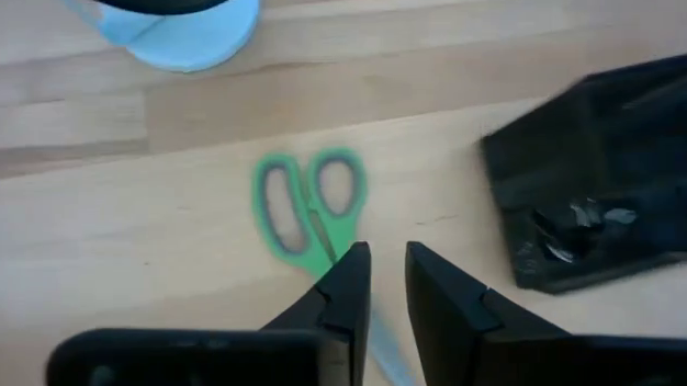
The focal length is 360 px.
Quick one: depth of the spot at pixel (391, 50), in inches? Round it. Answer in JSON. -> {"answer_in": 10}
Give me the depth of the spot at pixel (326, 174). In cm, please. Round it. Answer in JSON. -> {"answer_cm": 24}
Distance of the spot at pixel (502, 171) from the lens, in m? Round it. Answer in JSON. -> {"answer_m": 0.24}
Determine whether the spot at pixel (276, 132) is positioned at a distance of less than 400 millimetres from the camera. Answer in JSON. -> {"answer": true}
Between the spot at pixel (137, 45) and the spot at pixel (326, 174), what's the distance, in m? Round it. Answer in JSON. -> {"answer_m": 0.14}
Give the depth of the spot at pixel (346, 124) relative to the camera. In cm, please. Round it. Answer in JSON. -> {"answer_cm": 24}
